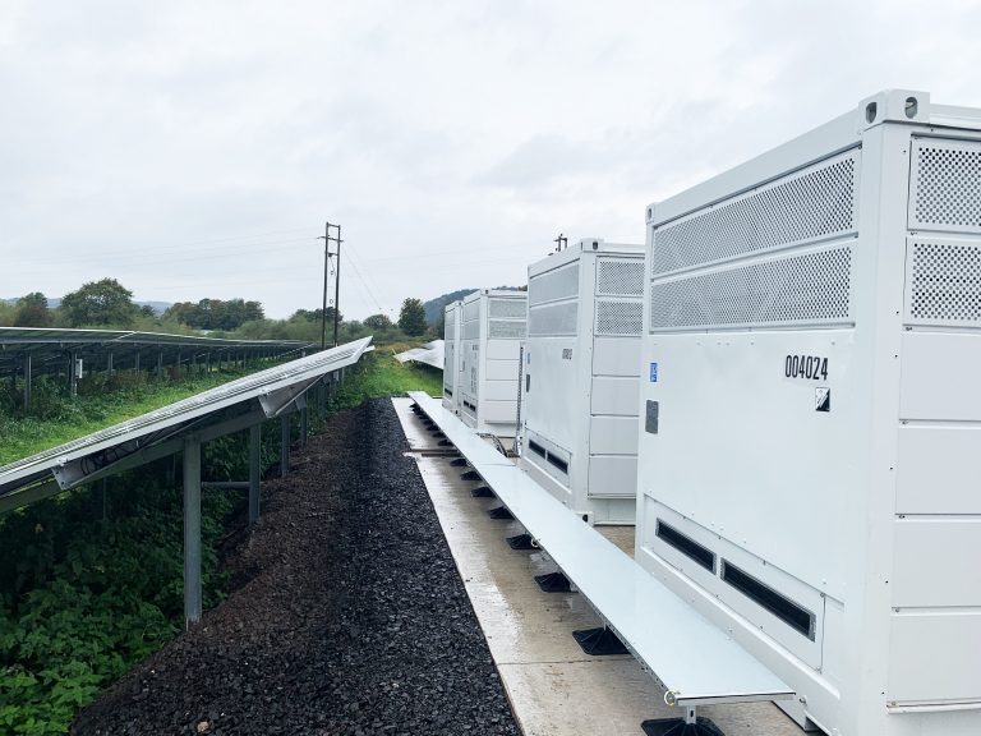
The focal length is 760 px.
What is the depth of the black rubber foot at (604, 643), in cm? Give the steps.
Edge pixels: (572, 632), (629, 653)
Real span ≈ 37.5 cm
Apparent span = √((629 − 572)² + (653 − 632)²) = 61 px
Depth = focal length × real span ÷ apparent span = 760 × 37.5 ÷ 61 = 467.2 cm
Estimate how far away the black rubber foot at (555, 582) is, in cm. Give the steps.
Edge pixels: (536, 582), (570, 582)
Real span ≈ 26.5 cm
Apparent span = 570 − 536 = 34 px
Depth = focal length × real span ÷ apparent span = 760 × 26.5 ÷ 34 = 592.4 cm
